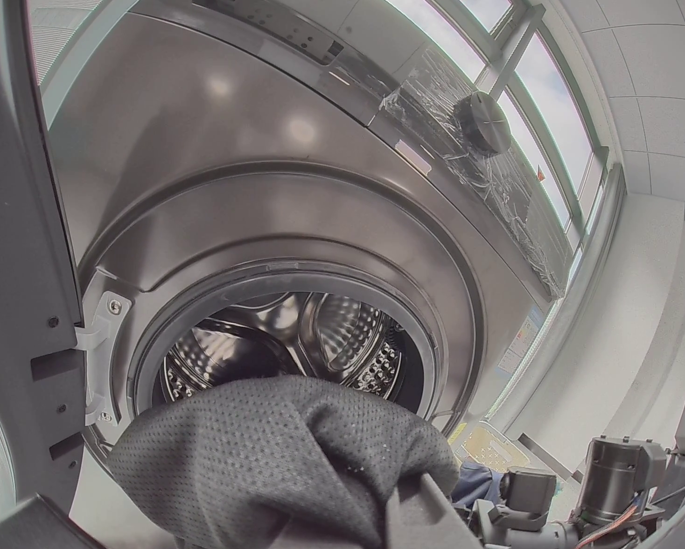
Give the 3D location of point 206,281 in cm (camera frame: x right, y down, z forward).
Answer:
(-9.4, 0.3, 15.8)

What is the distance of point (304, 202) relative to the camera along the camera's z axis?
0.558 feet

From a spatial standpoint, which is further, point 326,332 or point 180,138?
point 326,332

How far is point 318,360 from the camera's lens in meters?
0.53

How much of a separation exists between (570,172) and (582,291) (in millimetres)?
1017

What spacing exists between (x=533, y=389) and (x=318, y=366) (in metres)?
2.12

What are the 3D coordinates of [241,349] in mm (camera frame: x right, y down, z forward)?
(-215, 153, 480)

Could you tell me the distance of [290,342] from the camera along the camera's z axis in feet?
1.63

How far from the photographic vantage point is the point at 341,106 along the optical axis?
148 mm

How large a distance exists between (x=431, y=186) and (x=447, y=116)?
0.06 meters

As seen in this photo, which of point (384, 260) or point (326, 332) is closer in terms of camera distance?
point (384, 260)

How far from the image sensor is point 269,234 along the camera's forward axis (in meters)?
0.17

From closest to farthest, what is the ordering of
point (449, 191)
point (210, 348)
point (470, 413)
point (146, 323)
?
point (146, 323)
point (449, 191)
point (470, 413)
point (210, 348)

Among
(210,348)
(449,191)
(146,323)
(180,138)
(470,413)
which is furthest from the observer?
(210,348)

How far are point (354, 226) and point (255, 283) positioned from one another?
0.08 metres

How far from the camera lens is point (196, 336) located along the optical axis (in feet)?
1.47

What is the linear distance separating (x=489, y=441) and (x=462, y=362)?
793 mm

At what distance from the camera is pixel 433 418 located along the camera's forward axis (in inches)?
10.86

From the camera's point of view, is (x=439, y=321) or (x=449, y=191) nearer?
(x=449, y=191)

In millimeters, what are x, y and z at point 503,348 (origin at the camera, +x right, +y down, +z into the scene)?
(215, 96, 273)

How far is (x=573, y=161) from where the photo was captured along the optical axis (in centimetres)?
140.6

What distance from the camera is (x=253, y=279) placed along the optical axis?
16.5cm

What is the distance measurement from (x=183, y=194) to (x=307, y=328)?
1.282 ft
